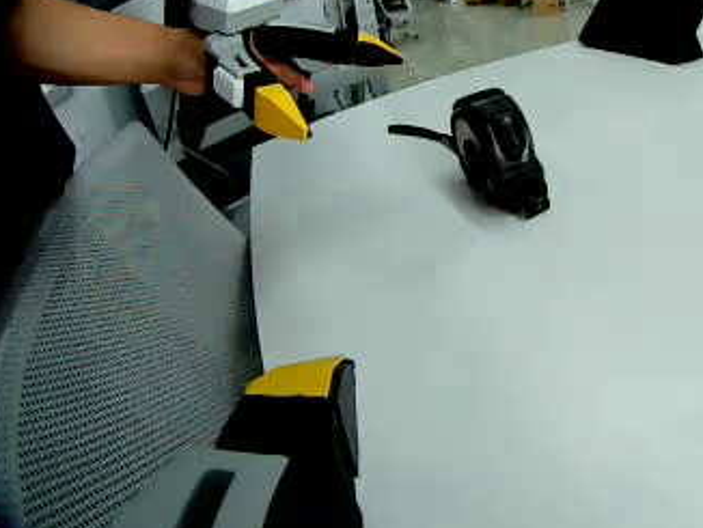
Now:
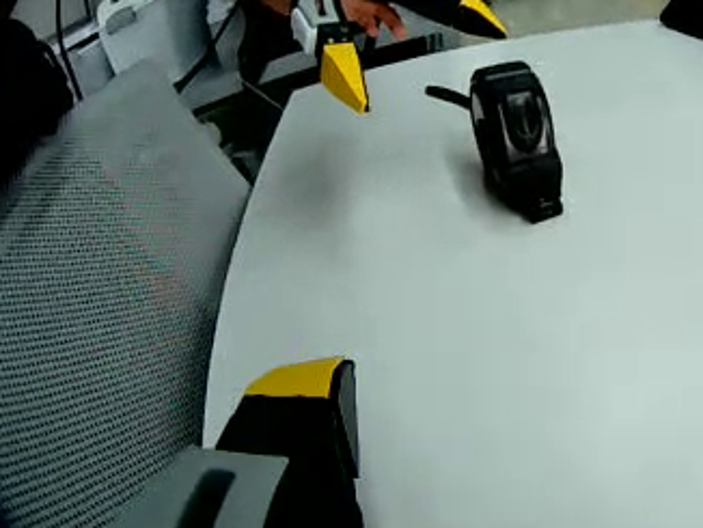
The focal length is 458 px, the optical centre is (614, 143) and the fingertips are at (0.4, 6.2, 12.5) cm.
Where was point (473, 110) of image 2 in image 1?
[456, 135]
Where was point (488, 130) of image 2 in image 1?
[479, 147]
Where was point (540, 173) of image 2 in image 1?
[527, 177]
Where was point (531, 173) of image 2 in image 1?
[519, 178]
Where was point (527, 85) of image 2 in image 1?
[506, 106]
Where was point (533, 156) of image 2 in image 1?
[520, 163]
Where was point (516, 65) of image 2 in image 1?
[492, 91]
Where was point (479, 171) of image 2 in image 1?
[465, 185]
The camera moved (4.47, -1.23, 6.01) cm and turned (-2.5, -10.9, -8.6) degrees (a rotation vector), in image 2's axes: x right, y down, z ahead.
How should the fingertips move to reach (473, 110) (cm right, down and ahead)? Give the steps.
Same point in image 1: (456, 135)
Lens distortion: small
Without the rotation = (456, 135) rotated by (2.5, 10.9, 8.6) degrees = (552, 100)
Parallax in x = 552 - 473 = 79 px
Pixels from centre = 552 - 614 = -62 px
Depth = (focal length * move right - pixels from centre * move ahead) / parallax = (458 * 4.47 - (-62) * 6.01) / 79 = (2047.26 - (-372.62)) / 79 = 2419.88 / 79 = 30.6 cm
Right of the camera ~ -9.8 cm
Down from the camera ~ -2.2 cm
From the fingertips = (right, down, depth) - fingertips = (-9.8, -2.2, 30.6) - (0.4, 6.2, 12.5) = (-10.2, -8.4, 18.1) cm
Between the fingers? no
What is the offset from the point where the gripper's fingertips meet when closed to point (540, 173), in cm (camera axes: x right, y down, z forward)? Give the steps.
Same point in image 1: (527, 177)
Lens distortion: small
Without the rotation = (527, 177) rotated by (2.5, 10.9, 8.6) degrees = (612, 150)
Parallax in x = 612 - 540 = 72 px
Pixels from centre = 612 - 614 = -2 px
Depth = (focal length * move right - pixels from centre * move ahead) / parallax = (458 * 4.47 - (-2) * 6.01) / 72 = (2047.26 - (-12.02)) / 72 = 2059.28 / 72 = 28.6 cm
Right of the camera = (x - centre x) * depth / focal length = (540 - 614) * 28.6 / 458 = -4.6 cm
Down from the camera = (y - centre y) * depth / focal length = (173 - 143) * 28.6 / 458 = 1.9 cm
From the fingertips = (right, down, depth) - fingertips = (-4.6, 1.9, 28.6) - (0.4, 6.2, 12.5) = (-5.0, -4.3, 16.1) cm
Between the fingers? no
